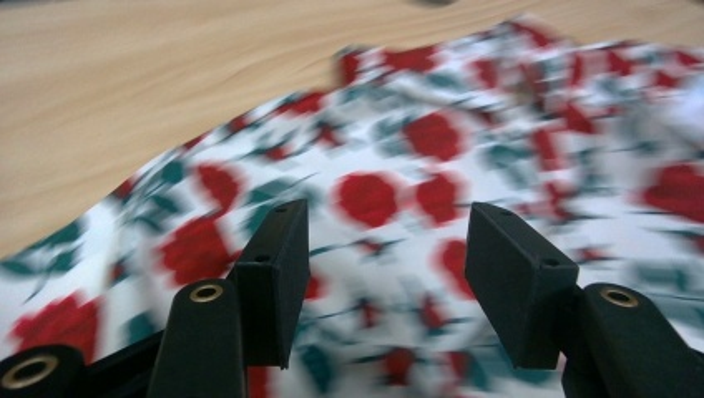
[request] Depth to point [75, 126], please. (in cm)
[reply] Close to 18.9 cm.
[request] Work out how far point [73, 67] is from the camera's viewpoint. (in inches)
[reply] It's about 8.5 in away.
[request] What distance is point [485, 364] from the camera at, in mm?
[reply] Somewhere near 129 mm.
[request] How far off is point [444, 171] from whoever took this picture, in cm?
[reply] 18.4 cm, roughly.
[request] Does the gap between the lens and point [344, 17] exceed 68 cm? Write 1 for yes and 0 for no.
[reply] 0
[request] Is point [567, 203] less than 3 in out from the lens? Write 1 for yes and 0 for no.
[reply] 0
